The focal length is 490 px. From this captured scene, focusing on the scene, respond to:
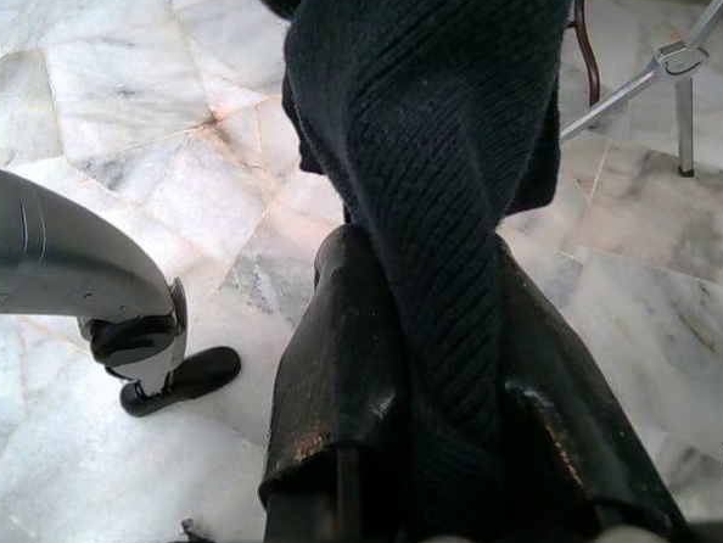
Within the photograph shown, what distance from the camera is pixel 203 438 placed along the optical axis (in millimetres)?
745

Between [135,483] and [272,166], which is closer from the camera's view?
[135,483]

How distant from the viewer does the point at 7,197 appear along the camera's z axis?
29.5 cm

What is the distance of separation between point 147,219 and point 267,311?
297mm

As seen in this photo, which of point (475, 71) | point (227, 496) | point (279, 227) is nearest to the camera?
point (475, 71)

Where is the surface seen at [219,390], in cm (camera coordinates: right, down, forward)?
(-22.8, 19.1, 78.0)

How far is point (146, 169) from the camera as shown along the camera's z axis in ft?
3.145

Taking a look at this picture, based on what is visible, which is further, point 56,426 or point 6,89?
point 6,89

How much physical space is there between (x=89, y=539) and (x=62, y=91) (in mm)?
878

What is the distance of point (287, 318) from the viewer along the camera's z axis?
2.757 ft

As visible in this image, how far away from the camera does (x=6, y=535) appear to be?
0.678m

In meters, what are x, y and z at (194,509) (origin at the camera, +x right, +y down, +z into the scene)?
(-0.242, 0.345, 0.701)

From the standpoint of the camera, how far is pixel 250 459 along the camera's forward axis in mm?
734

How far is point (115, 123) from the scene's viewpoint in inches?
39.54

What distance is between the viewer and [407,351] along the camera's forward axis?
0.064 m

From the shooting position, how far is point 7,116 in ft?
3.273

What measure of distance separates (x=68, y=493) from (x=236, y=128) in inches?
28.12

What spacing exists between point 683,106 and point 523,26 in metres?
1.015

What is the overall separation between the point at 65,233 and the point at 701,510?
94.0cm

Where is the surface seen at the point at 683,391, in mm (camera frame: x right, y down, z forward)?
(558, 208, 842)

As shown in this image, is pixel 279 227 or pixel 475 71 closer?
pixel 475 71

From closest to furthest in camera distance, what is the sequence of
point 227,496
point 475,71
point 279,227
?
point 475,71
point 227,496
point 279,227

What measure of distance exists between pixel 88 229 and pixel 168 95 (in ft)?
2.635
